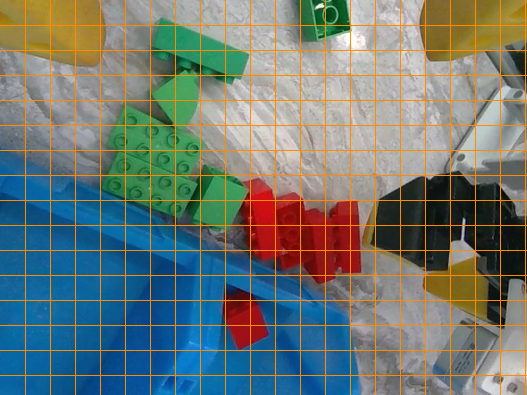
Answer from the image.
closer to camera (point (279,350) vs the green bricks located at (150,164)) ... The green bricks located at (150,164).
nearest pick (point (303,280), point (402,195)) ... Point (402,195).
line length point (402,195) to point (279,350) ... 22.1 centimetres.
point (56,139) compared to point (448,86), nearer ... Point (56,139).
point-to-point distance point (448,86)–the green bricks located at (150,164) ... 29.6 centimetres.
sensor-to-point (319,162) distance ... 35.2 centimetres.
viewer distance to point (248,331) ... 34.7 centimetres.
